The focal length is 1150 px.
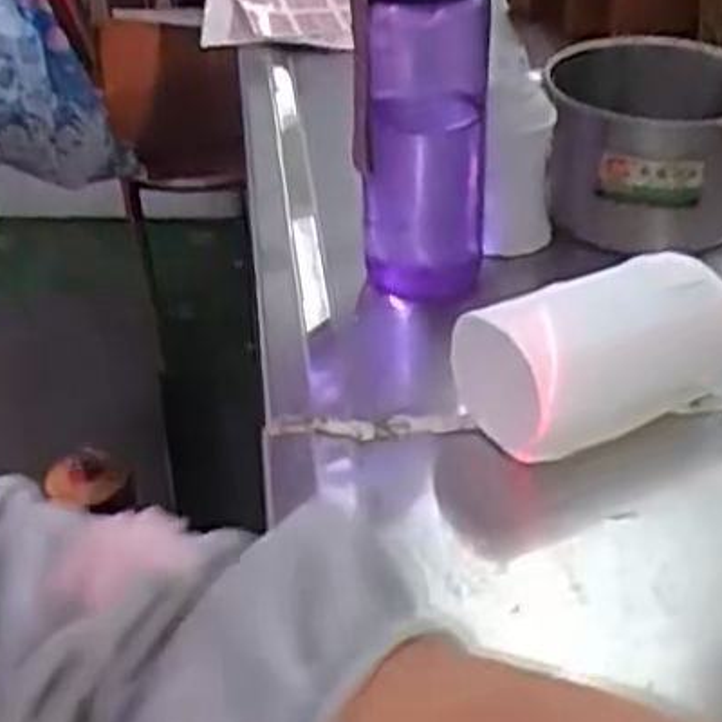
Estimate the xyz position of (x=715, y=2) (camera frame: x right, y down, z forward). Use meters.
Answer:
(0.281, -0.283, 0.916)

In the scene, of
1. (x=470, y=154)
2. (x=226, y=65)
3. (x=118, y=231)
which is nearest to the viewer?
(x=470, y=154)

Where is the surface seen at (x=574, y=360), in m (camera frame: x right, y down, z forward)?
(0.108, 0.000, 0.579)

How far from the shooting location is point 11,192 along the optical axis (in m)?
2.173

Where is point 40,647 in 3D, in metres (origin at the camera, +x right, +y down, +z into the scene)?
(-0.071, 0.064, 0.259)

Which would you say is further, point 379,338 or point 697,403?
point 379,338

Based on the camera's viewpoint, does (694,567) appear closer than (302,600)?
No

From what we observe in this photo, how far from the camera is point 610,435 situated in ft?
1.821

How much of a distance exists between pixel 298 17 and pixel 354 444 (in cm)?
60.2

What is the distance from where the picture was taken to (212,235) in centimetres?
211.9

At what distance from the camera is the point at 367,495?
570 millimetres

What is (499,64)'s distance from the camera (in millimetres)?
663

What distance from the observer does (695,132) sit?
662mm

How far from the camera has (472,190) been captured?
681 mm

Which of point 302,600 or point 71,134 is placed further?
point 71,134

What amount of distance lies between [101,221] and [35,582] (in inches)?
78.21

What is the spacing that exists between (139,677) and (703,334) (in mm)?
411

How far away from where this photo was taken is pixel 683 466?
0.574 m

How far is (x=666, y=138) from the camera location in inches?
26.06

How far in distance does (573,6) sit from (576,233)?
0.454 meters

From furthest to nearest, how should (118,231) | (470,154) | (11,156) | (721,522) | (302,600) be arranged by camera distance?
(118,231) → (11,156) → (470,154) → (721,522) → (302,600)

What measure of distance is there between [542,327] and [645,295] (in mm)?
55

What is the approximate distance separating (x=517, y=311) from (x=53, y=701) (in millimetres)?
362
